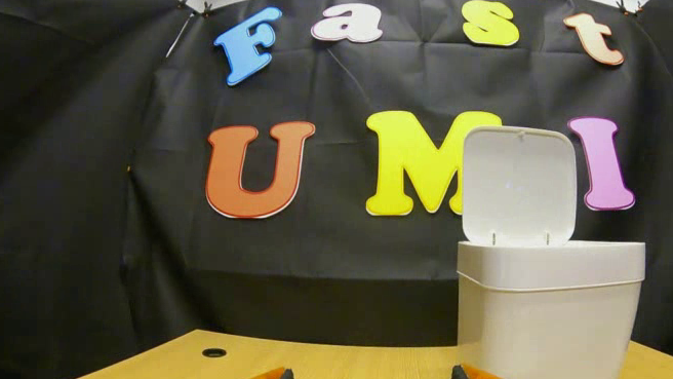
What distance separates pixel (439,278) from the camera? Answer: The camera is separated from pixel (439,278) by 65.7 centimetres.
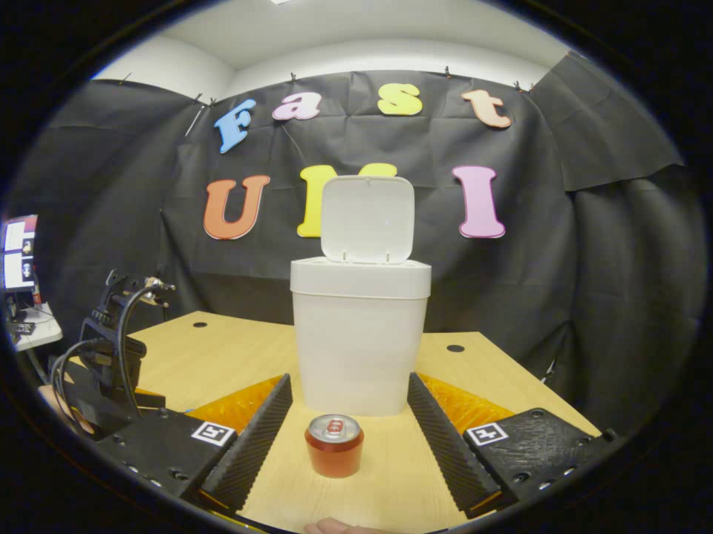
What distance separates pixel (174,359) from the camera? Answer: The camera is separated from pixel (174,359) by 43.2 centimetres.
